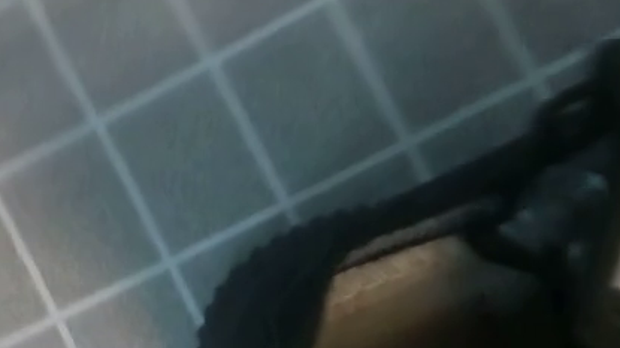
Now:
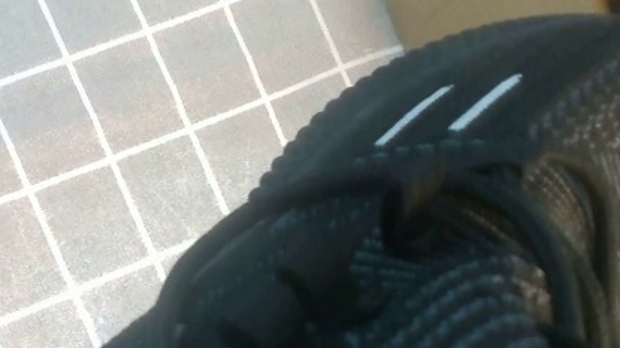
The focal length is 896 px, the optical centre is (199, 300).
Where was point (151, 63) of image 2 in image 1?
out of view
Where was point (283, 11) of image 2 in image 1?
out of view
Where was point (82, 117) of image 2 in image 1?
out of view
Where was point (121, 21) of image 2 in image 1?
out of view
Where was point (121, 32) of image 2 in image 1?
out of view
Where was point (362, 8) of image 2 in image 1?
out of view
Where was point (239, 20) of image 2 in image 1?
out of view
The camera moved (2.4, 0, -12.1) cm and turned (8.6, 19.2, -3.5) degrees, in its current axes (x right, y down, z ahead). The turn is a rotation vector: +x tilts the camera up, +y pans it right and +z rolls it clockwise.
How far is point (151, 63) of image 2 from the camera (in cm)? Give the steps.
Match in image 1: out of view, so can't triangulate
Depth ≈ 40.8 cm
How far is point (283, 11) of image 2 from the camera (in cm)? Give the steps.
Match in image 1: out of view, so can't triangulate
Depth ≈ 42.4 cm
